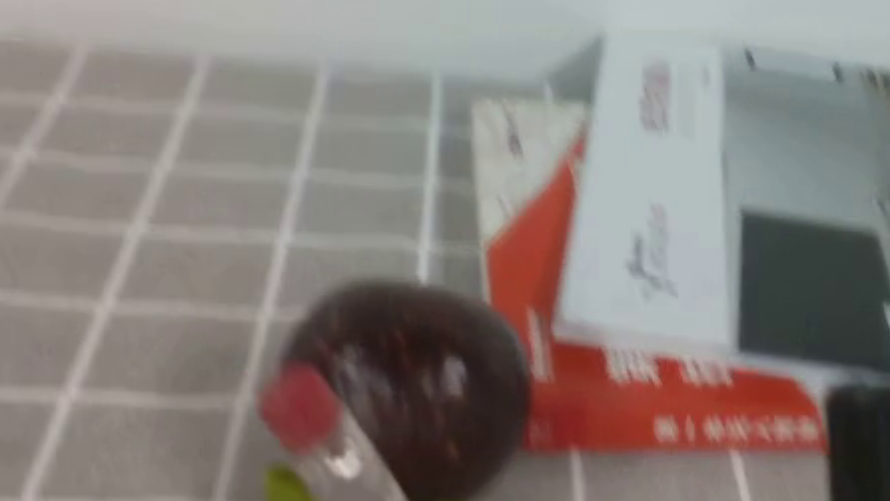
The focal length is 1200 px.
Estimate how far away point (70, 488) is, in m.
0.327
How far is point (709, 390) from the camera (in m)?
0.365
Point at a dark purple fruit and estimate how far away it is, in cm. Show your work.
Pixel: (428, 368)
Endpoints: (346, 288), (504, 463)
Size in the image = sqrt((504 - 346)**2 + (463 - 288)**2) = 236 px
True size ~ 6.2 cm
Distance from the camera = focal length * true size / size in the image = 1200 * 6.2 / 236 = 31.5 cm
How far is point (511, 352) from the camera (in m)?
0.320
